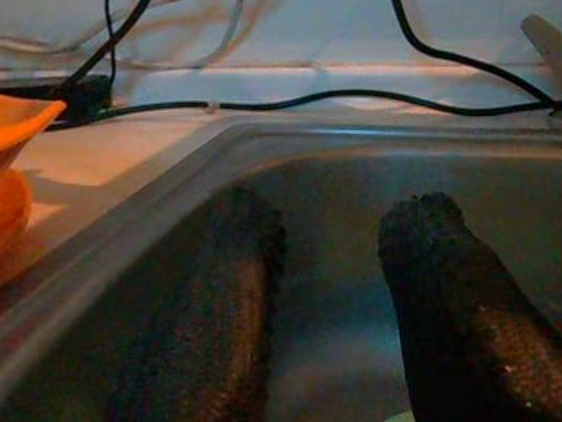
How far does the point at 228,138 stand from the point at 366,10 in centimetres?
16.4

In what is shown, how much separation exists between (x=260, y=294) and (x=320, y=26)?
0.420 metres

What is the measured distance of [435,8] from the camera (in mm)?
423

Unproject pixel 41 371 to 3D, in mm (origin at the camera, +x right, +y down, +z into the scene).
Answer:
(-80, 53, 184)

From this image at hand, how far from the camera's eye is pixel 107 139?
0.418 meters

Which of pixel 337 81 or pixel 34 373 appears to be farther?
pixel 337 81

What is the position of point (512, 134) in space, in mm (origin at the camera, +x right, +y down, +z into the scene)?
(163, -54, 369)

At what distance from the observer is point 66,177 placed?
0.343m

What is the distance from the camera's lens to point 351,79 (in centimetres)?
45.6

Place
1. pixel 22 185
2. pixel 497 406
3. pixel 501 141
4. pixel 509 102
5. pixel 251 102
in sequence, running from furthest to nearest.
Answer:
pixel 251 102 > pixel 509 102 > pixel 501 141 > pixel 22 185 > pixel 497 406

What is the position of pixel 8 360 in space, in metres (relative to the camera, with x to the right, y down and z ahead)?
(-0.087, 0.048, 0.177)

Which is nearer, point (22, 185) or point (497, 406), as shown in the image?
point (497, 406)

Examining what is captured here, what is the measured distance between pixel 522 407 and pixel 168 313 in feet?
0.138

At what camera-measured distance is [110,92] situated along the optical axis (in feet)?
1.657

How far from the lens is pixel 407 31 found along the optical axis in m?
0.363

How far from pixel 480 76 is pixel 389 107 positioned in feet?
0.249

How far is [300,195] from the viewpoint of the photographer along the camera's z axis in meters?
0.370

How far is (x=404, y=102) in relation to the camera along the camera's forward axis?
44.0cm

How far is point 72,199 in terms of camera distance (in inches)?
12.08

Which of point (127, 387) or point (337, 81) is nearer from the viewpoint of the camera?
point (127, 387)

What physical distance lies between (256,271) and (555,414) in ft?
0.131

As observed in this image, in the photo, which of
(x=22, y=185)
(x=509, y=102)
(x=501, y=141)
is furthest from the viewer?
(x=509, y=102)

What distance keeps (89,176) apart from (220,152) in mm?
87
